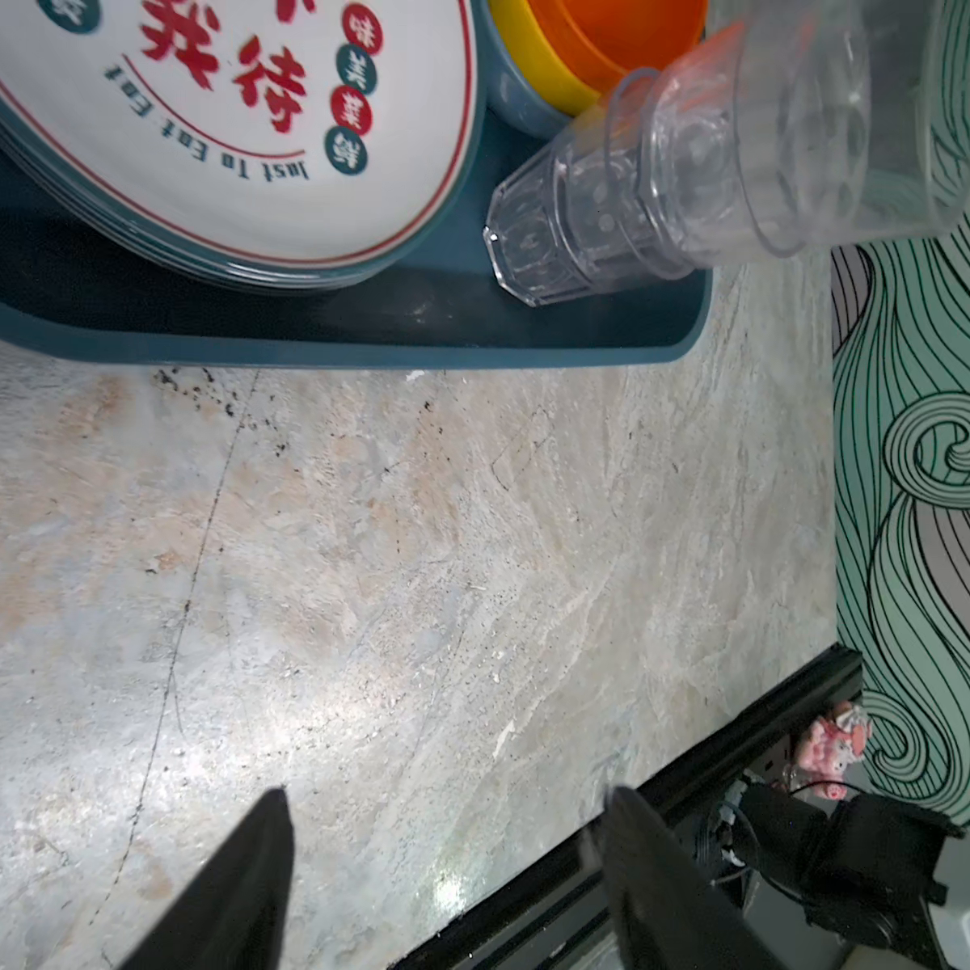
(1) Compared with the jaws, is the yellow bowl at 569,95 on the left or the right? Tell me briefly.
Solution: The yellow bowl at 569,95? right.
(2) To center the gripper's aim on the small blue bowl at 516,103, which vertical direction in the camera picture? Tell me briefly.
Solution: Up from the camera's view.
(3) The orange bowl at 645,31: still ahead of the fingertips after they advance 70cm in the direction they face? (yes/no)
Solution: no
